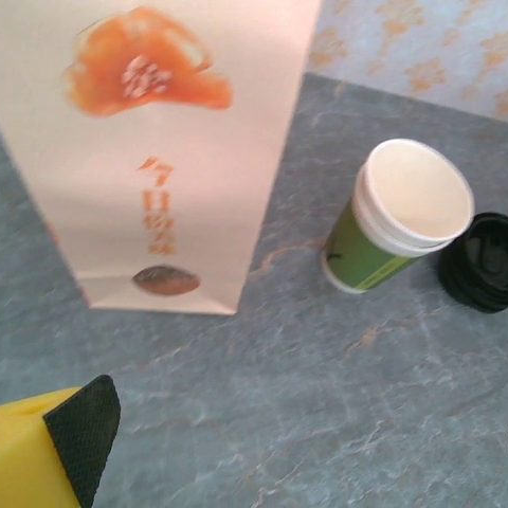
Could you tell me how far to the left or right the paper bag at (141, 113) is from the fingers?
6.6 centimetres left to line up with the paper bag at (141, 113).
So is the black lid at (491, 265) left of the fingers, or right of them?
Right, as far as I can tell.
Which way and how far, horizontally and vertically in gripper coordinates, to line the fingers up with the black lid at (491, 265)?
Aligning the claw with the black lid at (491, 265) in the end effector's frame takes 18.3 centimetres right and 11.9 centimetres down.
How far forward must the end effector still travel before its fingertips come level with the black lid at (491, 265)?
Roughly 30.5 centimetres.
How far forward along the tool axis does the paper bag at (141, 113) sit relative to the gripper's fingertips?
Roughly 9.8 centimetres ahead of the tips.
